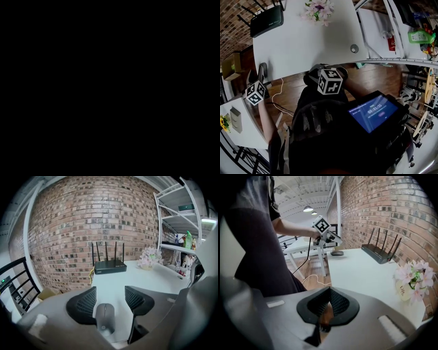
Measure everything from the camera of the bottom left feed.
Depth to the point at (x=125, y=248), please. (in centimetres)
58.6 cm
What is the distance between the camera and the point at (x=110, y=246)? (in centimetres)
55.6 cm
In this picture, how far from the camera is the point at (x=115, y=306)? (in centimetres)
15.5 cm
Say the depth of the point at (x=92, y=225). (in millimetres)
453 mm
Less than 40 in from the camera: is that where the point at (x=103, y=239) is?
yes
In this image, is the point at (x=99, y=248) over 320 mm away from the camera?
yes
